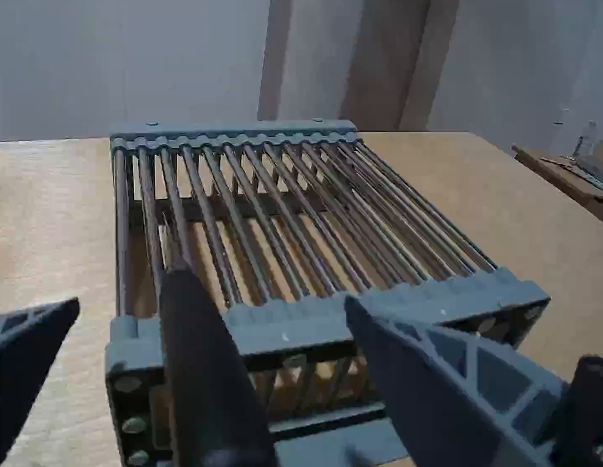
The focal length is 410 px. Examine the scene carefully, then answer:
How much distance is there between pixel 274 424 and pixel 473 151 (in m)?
0.53

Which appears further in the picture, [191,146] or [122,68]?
[122,68]

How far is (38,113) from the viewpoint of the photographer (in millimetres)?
1361

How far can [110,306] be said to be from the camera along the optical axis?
26.6 cm

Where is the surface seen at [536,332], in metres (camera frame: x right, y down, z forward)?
(0.184, 0.077, 0.330)

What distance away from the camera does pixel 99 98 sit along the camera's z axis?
1.42 metres

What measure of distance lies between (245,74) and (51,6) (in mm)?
735

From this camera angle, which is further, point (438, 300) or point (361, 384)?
point (361, 384)

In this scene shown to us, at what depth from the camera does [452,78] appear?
1.77 meters

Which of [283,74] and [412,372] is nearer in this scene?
[412,372]

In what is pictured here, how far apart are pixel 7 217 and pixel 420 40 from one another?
1906mm

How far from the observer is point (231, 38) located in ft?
4.33

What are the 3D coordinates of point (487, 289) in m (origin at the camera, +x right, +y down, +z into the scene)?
(0.092, 0.028, 0.212)

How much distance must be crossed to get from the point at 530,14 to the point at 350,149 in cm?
191.9

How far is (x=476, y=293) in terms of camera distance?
8.18 inches

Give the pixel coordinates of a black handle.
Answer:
(211, 388)

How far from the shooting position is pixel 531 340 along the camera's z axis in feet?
1.06

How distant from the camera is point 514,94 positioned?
1.96m
